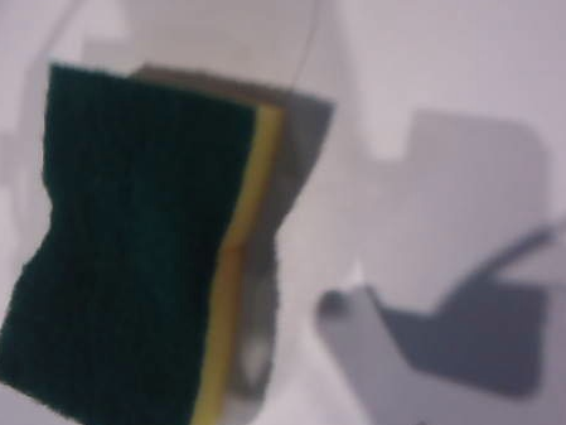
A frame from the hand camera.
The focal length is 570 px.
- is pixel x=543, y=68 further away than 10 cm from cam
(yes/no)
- yes
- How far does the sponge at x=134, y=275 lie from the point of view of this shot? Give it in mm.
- 161 mm
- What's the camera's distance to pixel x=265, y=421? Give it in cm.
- 17.4 cm
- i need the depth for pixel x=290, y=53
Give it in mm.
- 174 mm
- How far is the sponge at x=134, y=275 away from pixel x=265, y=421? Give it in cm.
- 6.0 cm
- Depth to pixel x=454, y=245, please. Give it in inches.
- 6.2 in
